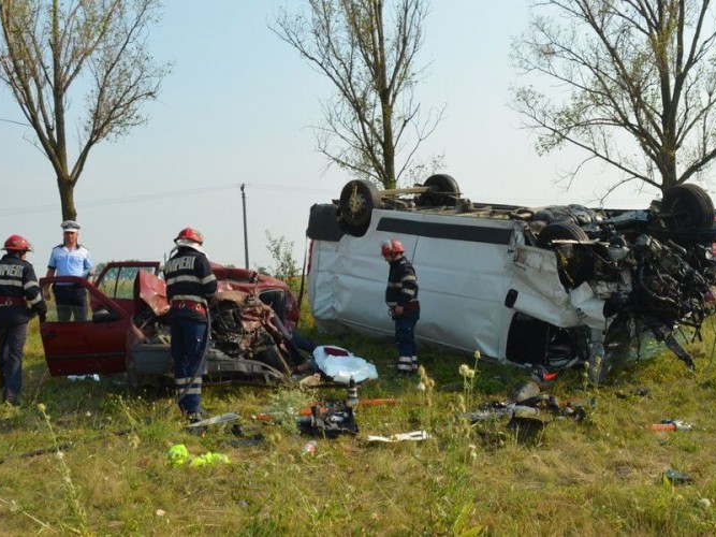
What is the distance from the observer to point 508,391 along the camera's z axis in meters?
8.14

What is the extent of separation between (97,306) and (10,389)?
115 centimetres

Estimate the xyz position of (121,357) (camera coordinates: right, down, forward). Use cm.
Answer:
(-241, 90, 818)

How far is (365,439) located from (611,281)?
10.3 ft

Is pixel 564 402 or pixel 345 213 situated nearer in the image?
pixel 564 402

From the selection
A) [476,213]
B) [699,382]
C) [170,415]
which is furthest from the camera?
[476,213]

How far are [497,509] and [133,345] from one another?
3.92 meters

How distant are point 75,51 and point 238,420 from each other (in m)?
11.8

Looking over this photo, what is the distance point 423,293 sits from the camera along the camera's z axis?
9.60 meters

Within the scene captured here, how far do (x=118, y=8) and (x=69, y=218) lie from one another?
457 cm

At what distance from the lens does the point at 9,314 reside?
7727mm

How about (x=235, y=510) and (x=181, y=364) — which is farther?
(x=181, y=364)

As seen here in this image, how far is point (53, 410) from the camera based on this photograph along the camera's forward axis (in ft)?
24.5

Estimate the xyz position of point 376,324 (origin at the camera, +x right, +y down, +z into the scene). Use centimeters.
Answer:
(23, 72, 1039)

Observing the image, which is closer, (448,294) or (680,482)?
(680,482)

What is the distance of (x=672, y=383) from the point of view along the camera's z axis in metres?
8.31

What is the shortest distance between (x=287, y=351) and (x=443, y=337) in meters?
1.87

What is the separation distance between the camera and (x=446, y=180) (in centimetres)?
1145

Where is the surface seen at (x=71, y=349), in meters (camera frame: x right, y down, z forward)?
(-2.86, 0.81, 8.02)

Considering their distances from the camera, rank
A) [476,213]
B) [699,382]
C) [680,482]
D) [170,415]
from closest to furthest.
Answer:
[680,482]
[170,415]
[699,382]
[476,213]

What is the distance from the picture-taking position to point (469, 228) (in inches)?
360

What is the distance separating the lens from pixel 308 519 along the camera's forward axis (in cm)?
433

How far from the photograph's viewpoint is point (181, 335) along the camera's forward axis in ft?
23.4
